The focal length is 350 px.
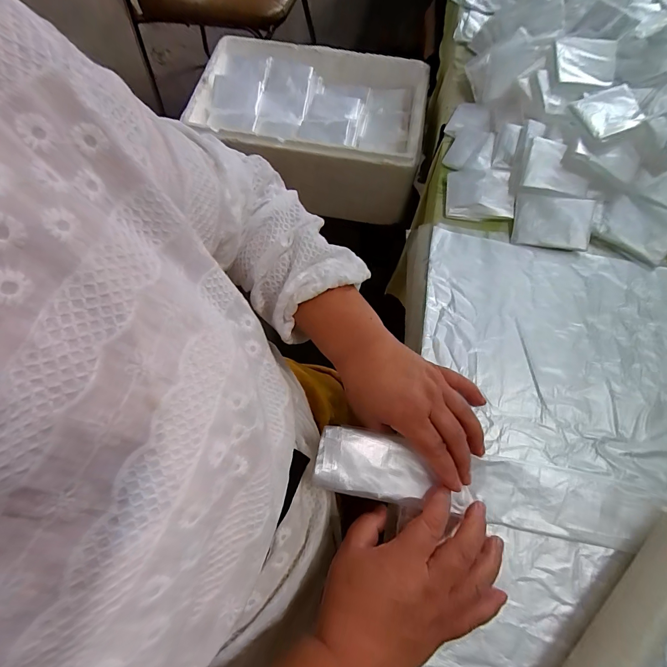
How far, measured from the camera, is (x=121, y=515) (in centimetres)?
18.0

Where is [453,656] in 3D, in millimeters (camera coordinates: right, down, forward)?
(101, 272, 293)

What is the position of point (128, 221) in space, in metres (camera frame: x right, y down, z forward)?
(-0.123, -0.067, 0.209)

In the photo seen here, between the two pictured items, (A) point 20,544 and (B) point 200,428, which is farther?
(B) point 200,428

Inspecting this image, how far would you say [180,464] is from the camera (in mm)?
204

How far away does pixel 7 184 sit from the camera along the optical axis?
149 mm

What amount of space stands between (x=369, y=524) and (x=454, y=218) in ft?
1.234

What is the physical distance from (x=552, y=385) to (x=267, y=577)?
34.0 centimetres

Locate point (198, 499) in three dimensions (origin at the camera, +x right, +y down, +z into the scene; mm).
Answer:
(-81, 99, 207)

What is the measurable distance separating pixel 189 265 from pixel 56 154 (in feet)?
0.306

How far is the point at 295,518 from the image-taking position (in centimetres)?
32.3

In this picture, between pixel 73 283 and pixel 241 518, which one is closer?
pixel 73 283

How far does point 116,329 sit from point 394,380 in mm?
220

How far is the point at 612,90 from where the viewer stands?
44.3cm

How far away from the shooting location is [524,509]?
0.324 meters

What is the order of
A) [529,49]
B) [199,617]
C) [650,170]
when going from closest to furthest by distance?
[199,617]
[650,170]
[529,49]

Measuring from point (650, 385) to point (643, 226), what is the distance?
19.7 cm

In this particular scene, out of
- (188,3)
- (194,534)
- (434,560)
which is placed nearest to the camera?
(194,534)

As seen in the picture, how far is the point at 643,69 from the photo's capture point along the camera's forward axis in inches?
17.62

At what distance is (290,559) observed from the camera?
320mm

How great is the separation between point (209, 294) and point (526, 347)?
0.339 metres

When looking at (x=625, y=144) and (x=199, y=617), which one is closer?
(x=199, y=617)

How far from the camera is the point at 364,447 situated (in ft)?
1.086
